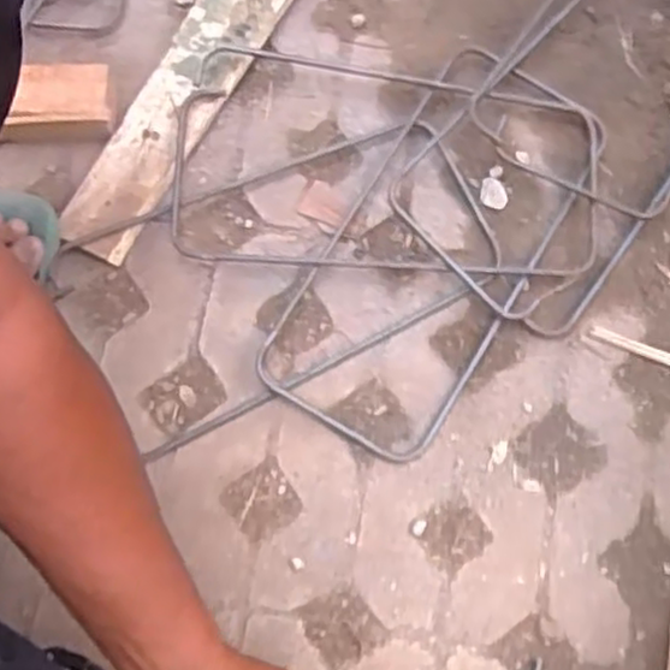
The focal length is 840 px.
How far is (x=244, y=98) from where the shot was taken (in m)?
0.755

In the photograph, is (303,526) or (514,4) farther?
(514,4)

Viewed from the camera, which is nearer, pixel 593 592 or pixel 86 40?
pixel 593 592

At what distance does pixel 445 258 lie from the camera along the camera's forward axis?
2.232 feet

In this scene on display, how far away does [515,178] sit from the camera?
71.1 cm

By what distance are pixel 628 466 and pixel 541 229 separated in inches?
8.18

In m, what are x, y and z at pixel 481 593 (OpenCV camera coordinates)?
(0.113, 0.195, 0.645)

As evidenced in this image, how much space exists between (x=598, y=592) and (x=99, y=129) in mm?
557

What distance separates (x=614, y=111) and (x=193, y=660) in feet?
1.836

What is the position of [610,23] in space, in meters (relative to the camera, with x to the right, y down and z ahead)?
(0.255, -0.288, 0.746)

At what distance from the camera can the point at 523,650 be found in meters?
0.632

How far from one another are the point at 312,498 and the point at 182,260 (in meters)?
0.227

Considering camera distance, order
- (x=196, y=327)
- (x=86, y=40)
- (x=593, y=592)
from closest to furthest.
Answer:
(x=593, y=592) < (x=196, y=327) < (x=86, y=40)

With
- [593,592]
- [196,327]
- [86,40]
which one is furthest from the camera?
[86,40]

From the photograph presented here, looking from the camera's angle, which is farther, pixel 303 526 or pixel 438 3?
pixel 438 3

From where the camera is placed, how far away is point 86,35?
2.575ft

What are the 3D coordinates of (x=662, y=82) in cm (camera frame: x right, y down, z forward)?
(29.6, -22.9, 73.0)

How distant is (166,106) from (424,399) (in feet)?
1.115

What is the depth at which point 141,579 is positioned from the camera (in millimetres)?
450

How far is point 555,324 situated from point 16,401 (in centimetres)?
43.9

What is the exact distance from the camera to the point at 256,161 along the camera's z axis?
74.1cm

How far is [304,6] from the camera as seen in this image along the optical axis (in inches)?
30.41

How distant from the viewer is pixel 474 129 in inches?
28.29
